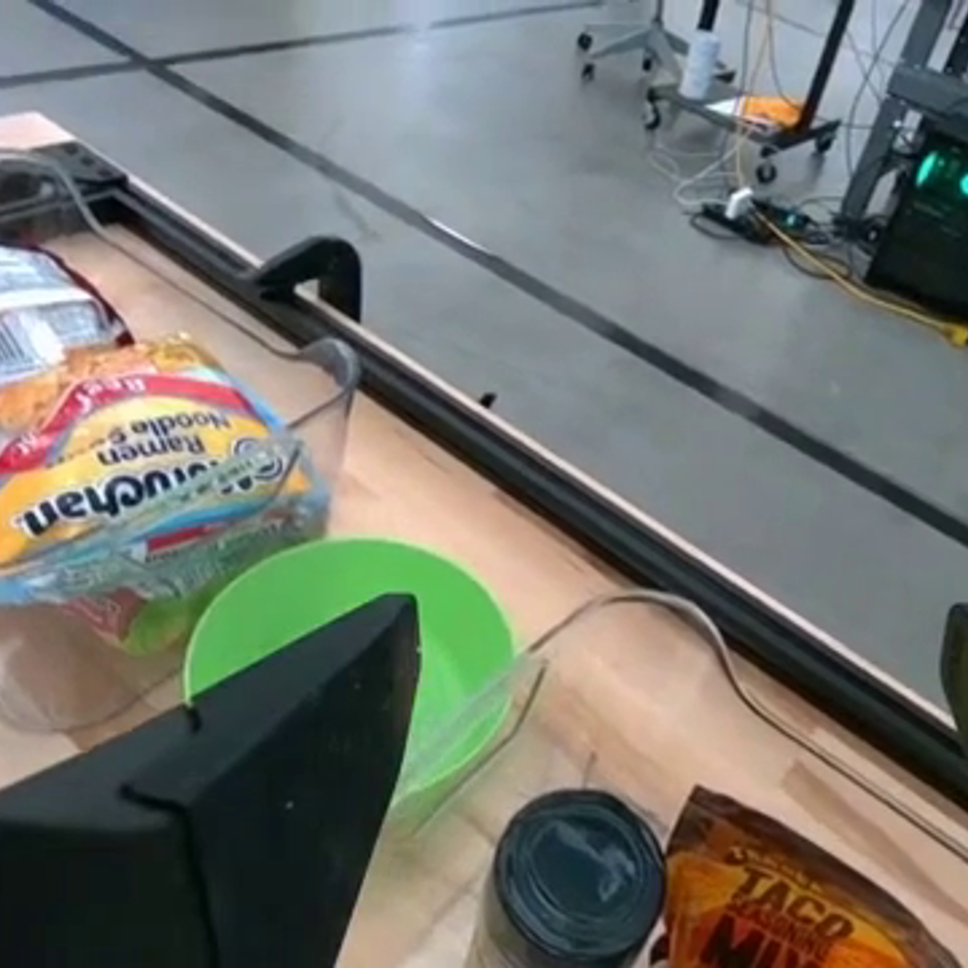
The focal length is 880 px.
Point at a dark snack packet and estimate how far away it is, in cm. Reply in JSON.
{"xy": [770, 902], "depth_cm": 25.2}
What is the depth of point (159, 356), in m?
0.359
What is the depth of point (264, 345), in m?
0.520
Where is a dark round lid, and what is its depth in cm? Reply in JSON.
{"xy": [579, 864], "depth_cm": 22.1}
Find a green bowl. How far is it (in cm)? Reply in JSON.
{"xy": [315, 579], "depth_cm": 36.4}
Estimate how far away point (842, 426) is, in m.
2.206
